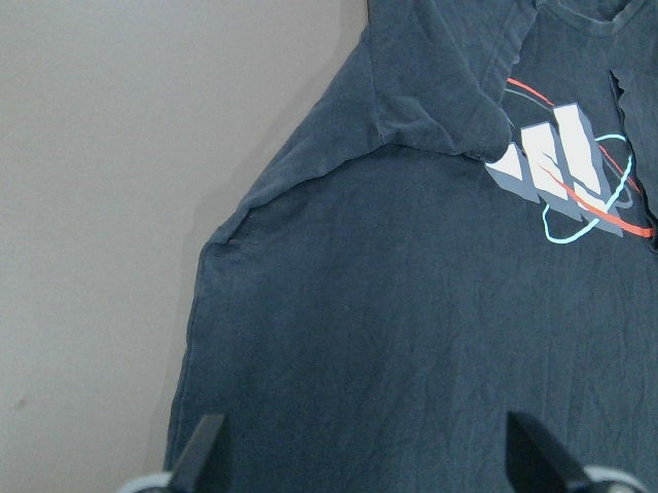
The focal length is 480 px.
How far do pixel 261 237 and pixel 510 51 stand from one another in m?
0.254

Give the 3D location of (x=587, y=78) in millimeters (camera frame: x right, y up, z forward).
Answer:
(226, 149, 417)

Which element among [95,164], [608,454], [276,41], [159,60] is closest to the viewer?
[95,164]

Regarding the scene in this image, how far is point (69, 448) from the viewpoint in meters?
0.216

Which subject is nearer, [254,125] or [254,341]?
[254,341]

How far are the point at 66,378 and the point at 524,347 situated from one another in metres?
0.283

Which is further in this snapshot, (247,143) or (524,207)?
(524,207)

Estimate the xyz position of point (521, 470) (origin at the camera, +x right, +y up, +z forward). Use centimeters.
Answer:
(5.1, -5.9, 12.6)

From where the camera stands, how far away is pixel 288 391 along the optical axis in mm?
258

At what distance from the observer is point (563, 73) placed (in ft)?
1.332

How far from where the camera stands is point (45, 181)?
0.233 metres

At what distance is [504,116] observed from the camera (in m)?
0.338

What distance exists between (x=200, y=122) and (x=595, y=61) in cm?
36.0

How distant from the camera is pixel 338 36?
1.069 feet

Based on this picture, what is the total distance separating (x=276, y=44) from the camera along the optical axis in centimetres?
30.5

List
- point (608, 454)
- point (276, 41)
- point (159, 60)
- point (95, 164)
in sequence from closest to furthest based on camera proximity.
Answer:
1. point (95, 164)
2. point (159, 60)
3. point (276, 41)
4. point (608, 454)

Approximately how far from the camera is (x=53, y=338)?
22.2 centimetres

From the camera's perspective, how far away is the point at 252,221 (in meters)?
0.265

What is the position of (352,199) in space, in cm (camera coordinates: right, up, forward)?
(1.4, 3.0, 29.6)

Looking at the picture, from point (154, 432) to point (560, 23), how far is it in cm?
44.2

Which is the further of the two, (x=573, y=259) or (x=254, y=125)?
(x=573, y=259)

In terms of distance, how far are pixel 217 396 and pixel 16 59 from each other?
19.8 cm

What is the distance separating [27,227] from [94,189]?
0.035 meters
